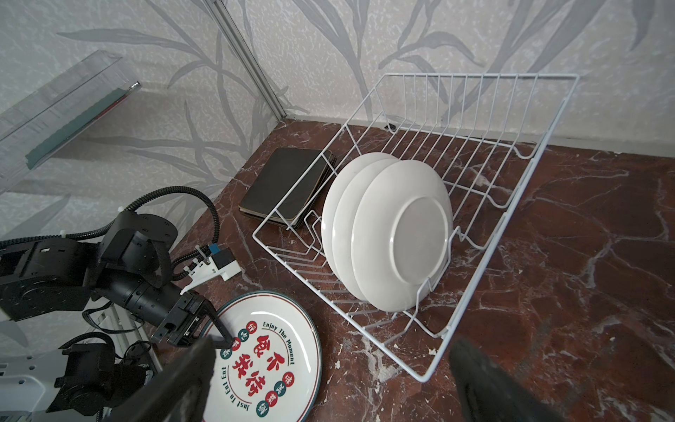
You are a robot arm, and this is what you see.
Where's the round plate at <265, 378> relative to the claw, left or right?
Left.
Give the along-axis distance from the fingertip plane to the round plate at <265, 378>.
16.7 cm.
